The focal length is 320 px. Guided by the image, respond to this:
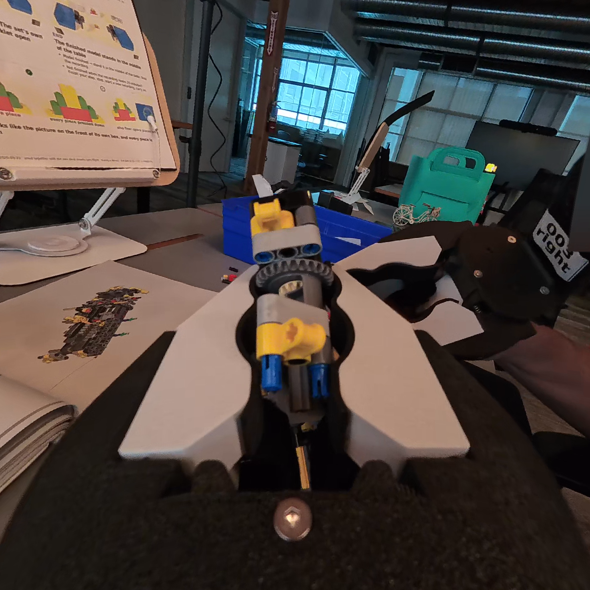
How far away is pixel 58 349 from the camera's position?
0.313 meters

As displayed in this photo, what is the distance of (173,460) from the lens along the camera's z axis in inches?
2.45

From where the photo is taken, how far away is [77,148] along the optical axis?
40.7 centimetres

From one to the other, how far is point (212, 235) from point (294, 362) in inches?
26.23

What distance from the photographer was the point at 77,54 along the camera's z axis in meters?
0.412

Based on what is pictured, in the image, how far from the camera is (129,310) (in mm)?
396

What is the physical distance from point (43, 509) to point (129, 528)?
0.060 ft

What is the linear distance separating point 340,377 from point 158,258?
53.6 cm

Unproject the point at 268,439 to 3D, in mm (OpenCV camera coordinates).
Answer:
(-21, 118, 264)

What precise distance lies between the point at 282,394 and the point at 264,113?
16.186ft

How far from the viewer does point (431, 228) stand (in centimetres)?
22.4

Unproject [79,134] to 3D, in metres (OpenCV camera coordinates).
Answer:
(-0.269, -0.201, 0.410)

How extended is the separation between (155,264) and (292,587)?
0.544 m

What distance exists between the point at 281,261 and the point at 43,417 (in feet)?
0.722

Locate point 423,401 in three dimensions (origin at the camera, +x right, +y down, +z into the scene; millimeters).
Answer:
(29, 24, 73)

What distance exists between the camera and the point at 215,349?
0.087 metres

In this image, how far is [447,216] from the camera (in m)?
1.291

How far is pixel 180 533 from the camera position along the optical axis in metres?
0.048
